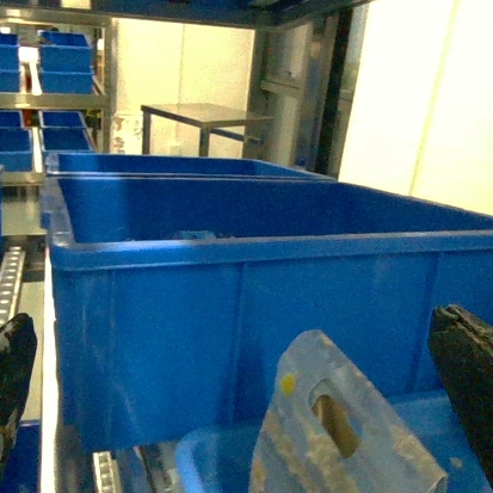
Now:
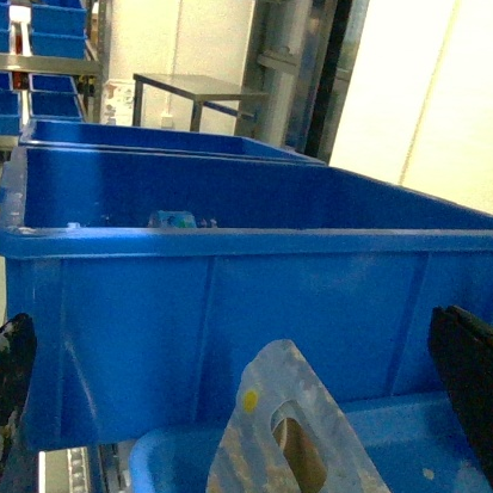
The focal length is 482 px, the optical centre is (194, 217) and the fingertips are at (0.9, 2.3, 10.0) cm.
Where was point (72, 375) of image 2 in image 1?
[120, 380]
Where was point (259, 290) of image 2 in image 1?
[286, 293]
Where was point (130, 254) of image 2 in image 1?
[171, 263]
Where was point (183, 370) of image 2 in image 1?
[219, 372]
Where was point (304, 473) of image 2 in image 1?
[340, 440]
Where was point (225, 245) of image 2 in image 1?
[254, 252]
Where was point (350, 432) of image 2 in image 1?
[379, 397]
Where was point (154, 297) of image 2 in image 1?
[192, 303]
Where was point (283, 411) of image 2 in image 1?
[318, 389]
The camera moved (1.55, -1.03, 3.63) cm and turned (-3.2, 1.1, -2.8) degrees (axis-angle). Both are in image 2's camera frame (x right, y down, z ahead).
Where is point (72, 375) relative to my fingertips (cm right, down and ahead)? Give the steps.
In image 1: (120, 380)
Lens distortion: small
Corrected for the turn = (120, 380) rotated by (3.2, -1.1, 2.8) degrees = (105, 347)
Parallax in x = 105 - 72 = 33 px
Pixels from centre = 105 - 194 = -89 px
Depth = (focal length * move right - pixels from centre * move ahead) / parallax = (482 * 1.55 - (-89) * 3.63) / 33 = (747.1 - (-323.07)) / 33 = 1070.17 / 33 = 32.4 cm
Right of the camera = (x - centre x) * depth / focal length = (72 - 194) * 32.4 / 482 = -8.2 cm
Down from the camera = (y - centre y) * depth / focal length = (375 - 217) * 32.4 / 482 = 10.6 cm
Offset = (right, down, depth) - fingertips = (-8.2, 10.6, 32.4) - (0.9, 2.3, 10.0) = (-9.1, 8.3, 22.4) cm
Between the fingers? no
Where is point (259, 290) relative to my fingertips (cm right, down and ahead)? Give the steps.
In image 1: (286, 293)
Lens distortion: small
Corrected for the turn = (286, 293) rotated by (3.2, -1.1, 2.8) degrees = (273, 270)
Parallax in y = 270 - 290 = -20 px
Pixels from centre = 270 - 217 = 53 px
Depth = (focal length * move down - pixels from centre * move ahead) / parallax = (482 * (-1.03) - 53 * 3.63) / (-20) = (-496.46 - 192.39) / (-20) = -688.85 / (-20) = 34.4 cm
Right of the camera = (x - centre x) * depth / focal length = (259 - 194) * 34.4 / 482 = 4.6 cm
Down from the camera = (y - centre y) * depth / focal length = (290 - 217) * 34.4 / 482 = 5.2 cm
Offset = (right, down, depth) - fingertips = (4.6, 5.2, 34.4) - (0.9, 2.3, 10.0) = (3.7, 2.9, 24.4) cm
Between the fingers? no
